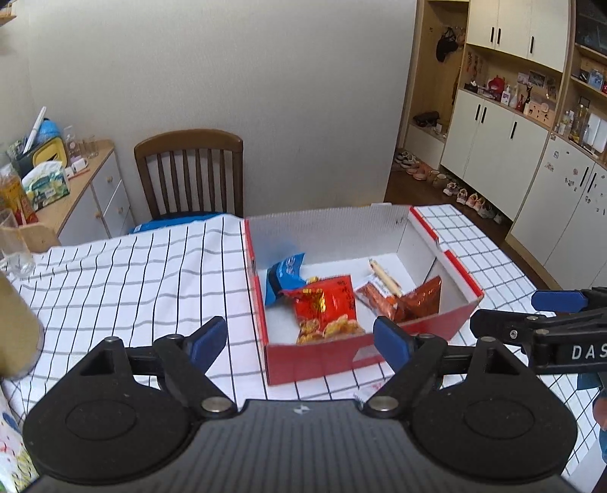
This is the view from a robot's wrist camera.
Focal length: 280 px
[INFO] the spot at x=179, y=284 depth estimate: 41.9 centimeters
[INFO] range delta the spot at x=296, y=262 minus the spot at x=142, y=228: -58.4 centimeters
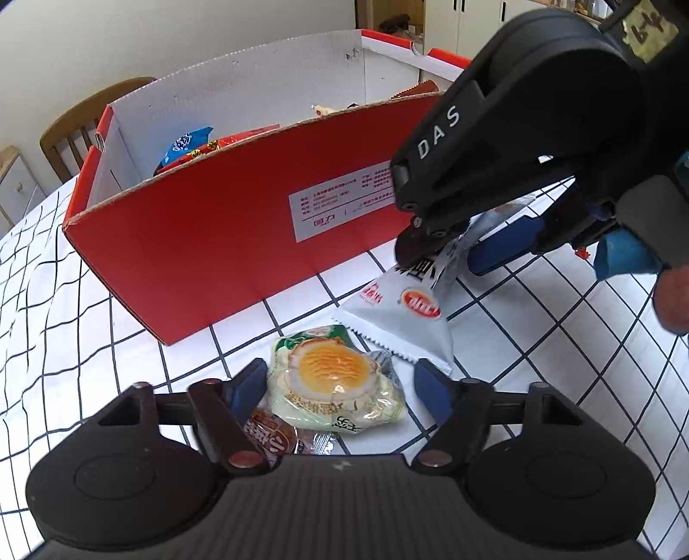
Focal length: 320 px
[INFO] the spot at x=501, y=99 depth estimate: 5.8 centimeters
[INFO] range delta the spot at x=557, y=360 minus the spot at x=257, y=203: 2.1 centimeters
